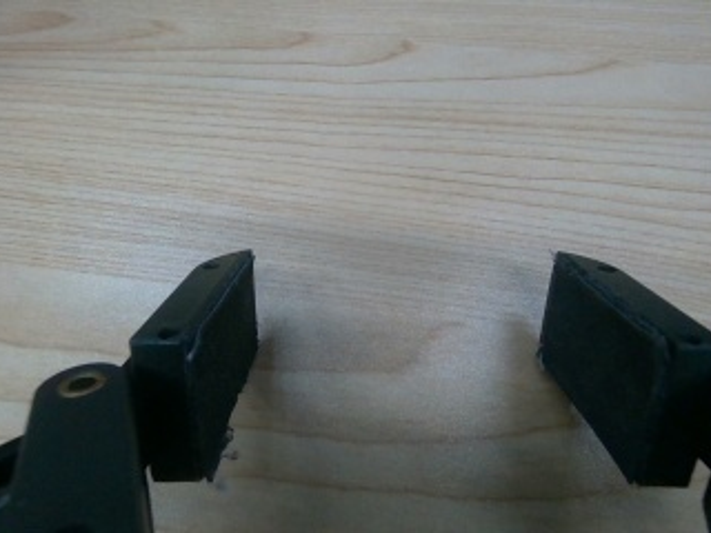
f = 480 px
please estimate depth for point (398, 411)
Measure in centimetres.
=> Depth: 10.0 cm.
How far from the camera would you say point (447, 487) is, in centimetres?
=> Looks like 9.3 cm.
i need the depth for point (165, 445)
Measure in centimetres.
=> Somewhere near 6.5 cm.
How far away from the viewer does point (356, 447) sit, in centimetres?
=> Depth: 9.7 cm.
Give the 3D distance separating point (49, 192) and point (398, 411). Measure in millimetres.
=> Looks like 108 mm.
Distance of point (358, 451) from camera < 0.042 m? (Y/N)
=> N
